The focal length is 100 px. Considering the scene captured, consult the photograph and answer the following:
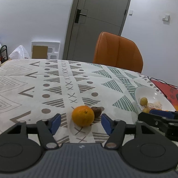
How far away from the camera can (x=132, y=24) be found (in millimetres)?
1230

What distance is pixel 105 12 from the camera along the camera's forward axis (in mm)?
1264

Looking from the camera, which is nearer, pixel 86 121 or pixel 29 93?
pixel 86 121

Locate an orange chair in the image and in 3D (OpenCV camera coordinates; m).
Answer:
(118, 52), at (0.237, -0.291, 0.751)

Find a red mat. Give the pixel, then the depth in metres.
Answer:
(167, 89), 0.534 metres

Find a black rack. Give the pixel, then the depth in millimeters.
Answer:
(5, 52), 1185 millimeters

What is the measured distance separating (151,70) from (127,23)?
93.8 centimetres

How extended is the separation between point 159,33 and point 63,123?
4.169ft

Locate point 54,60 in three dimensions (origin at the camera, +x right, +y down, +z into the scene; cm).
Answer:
(-14.3, -12.1, 39.8)

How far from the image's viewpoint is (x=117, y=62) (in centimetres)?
78.5

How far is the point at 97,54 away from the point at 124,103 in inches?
16.81

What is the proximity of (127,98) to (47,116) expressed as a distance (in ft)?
0.771

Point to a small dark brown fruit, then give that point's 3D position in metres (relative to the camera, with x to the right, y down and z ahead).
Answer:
(96, 111), at (0.016, 0.048, 0.211)

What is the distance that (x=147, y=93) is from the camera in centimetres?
32.2

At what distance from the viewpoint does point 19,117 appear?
157mm

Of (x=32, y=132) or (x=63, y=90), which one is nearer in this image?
(x=32, y=132)

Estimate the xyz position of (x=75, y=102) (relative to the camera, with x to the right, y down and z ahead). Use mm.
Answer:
(-31, 30, 235)

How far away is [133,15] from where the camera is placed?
1.175 m

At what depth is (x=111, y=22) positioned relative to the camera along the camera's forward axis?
4.562 ft

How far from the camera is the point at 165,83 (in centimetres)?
63.0

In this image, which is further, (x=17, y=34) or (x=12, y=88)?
(x=17, y=34)
